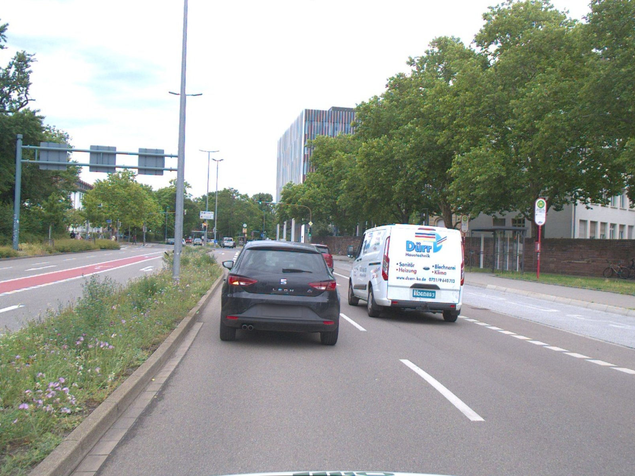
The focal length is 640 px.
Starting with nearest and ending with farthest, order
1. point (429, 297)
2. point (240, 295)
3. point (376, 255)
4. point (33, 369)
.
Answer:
point (33, 369)
point (240, 295)
point (429, 297)
point (376, 255)

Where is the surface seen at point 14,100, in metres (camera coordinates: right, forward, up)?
(-27.56, 57.90, 11.89)

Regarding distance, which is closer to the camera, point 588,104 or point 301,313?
point 301,313

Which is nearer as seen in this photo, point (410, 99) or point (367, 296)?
point (367, 296)

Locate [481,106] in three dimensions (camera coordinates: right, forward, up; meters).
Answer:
(10.45, 40.97, 8.00)

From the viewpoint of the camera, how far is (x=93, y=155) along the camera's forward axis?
146 ft

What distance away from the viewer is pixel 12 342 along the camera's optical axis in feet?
24.9

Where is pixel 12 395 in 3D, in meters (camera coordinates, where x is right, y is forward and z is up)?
(-2.54, 5.31, -1.25)

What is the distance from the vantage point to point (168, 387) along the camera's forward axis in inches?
254

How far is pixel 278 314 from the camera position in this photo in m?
8.28

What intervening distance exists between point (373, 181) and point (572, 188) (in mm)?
15698

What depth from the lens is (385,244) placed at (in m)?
13.5

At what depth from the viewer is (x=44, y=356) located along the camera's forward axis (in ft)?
23.4

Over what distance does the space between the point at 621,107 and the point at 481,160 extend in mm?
8354

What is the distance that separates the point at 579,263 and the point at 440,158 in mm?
12097

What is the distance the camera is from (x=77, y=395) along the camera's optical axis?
5.09 m

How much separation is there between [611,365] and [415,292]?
14.7ft

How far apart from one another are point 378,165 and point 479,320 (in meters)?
35.9

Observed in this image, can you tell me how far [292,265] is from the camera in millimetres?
8419

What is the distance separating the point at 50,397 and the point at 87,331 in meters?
2.42

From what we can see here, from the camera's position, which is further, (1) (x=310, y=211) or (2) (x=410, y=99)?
(1) (x=310, y=211)

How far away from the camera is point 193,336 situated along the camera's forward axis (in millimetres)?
9585

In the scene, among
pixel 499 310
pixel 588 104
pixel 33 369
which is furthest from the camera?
pixel 588 104
